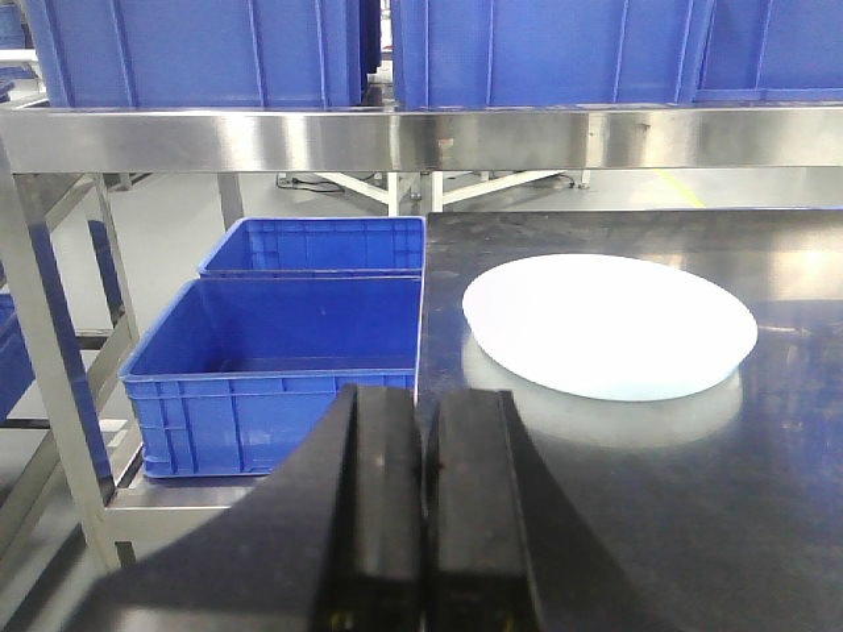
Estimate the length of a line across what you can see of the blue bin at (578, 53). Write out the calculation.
Physical size ≈ 31.3 cm
Edge pixels: (394, 53), (702, 53)
Size in the image = 702 − 394 = 308 px
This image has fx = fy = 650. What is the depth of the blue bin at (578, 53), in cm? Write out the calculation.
Distance = focal length × physical size ÷ size in the image = 650 × 31.3 ÷ 308 = 66.1 cm
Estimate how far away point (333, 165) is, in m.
0.655
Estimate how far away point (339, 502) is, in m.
0.078
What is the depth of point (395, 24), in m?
0.656
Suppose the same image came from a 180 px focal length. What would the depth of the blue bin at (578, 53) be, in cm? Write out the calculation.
Distance = focal length × physical size ÷ size in the image = 180 × 31.3 ÷ 308 = 18.3 cm
